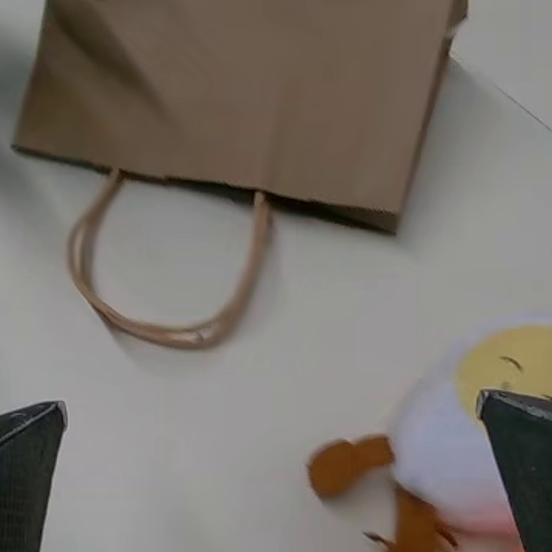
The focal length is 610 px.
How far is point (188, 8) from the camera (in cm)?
29.4
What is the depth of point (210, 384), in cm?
23.9
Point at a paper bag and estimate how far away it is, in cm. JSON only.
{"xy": [276, 90], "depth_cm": 28.1}
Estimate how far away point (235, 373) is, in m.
0.241
